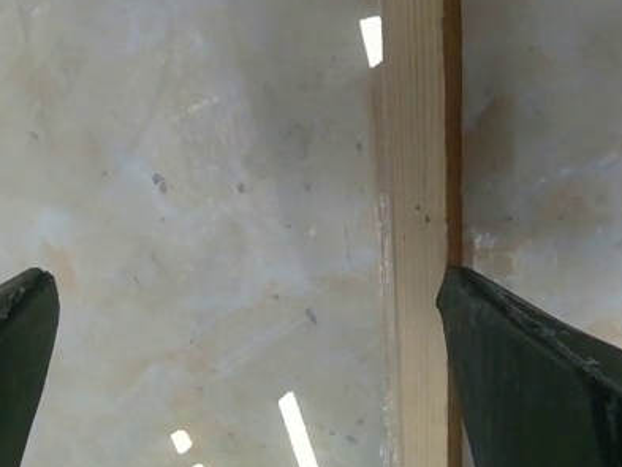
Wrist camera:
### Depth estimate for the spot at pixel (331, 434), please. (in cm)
21.1 centimeters.

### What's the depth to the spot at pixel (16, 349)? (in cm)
12.0 centimeters.

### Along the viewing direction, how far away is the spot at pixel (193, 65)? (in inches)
6.8 inches.

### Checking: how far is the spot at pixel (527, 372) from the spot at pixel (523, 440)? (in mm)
11 millimeters.

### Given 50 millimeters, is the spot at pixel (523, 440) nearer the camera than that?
No.

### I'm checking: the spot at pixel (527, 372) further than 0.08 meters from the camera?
Yes.

